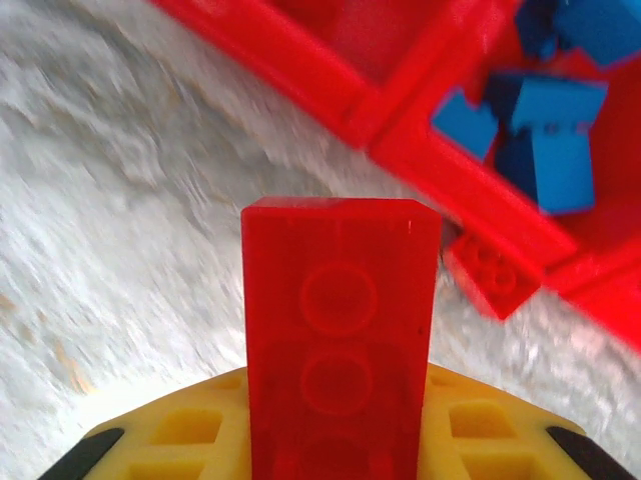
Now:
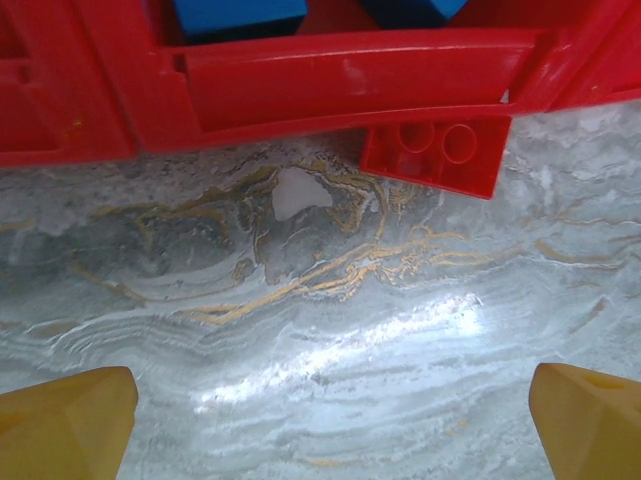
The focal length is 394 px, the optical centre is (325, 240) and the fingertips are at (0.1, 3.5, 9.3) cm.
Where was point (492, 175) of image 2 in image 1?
[509, 314]
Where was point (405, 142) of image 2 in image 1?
[478, 256]
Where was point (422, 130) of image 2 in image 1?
[490, 256]
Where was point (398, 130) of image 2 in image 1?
[478, 246]
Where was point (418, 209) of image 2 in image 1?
[451, 305]
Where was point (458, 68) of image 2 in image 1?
[533, 233]
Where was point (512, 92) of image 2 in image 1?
[550, 268]
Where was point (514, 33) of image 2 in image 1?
[569, 237]
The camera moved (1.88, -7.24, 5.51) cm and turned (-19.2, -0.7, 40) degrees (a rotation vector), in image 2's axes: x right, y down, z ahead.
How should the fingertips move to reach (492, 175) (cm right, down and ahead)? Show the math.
Match in image 1: (509, 314)
Lens distortion: small
Corrected for the turn = (509, 314) rotated by (19.2, 0.7, -40) degrees = (482, 46)
Parallax in y = 46 - 175 = -129 px
Pixels from centre = 46 - 240 = -194 px
Depth = (focal length × move down - pixels from centre × move ahead) / parallax = (394 × (-7.24) - (-194) × 5.51) / (-129) = (-2852.56 - (-1068.94)) / (-129) = -1783.62 / (-129) = 13.8 cm
Right of the camera = (x - centre x) × depth / focal length = (492 - 325) × 13.8 / 394 = 5.8 cm
Down from the camera = (y - centre y) × depth / focal length = (175 - 240) × 13.8 / 394 = -2.3 cm
From the fingertips = (right, down, depth) - fingertips = (5.8, -2.3, 13.8) - (0.1, 3.5, 9.3) = (5.7, -5.8, 4.5) cm
Would the fingertips close on that exact spot? no
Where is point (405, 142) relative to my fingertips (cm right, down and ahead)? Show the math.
Match in image 1: (478, 256)
Lens distortion: small
Corrected for the turn = (478, 256) rotated by (19.2, 0.7, -40) degrees = (422, 14)
Parallax in y = 14 - 142 = -128 px
Pixels from centre = 14 - 240 = -226 px
Depth = (focal length × move down - pixels from centre × move ahead) / parallax = (394 × (-7.24) - (-226) × 5.51) / (-128) = (-2852.56 - (-1245.26)) / (-128) = -1607.3 / (-128) = 12.6 cm
Right of the camera = (x - centre x) × depth / focal length = (405 - 325) × 12.6 / 394 = 2.6 cm
Down from the camera = (y - centre y) × depth / focal length = (142 - 240) × 12.6 / 394 = -3.1 cm
From the fingertips = (right, down, depth) - fingertips = (2.6, -3.1, 12.6) - (0.1, 3.5, 9.3) = (2.5, -6.6, 3.3) cm
Would the fingertips close on that exact spot? no
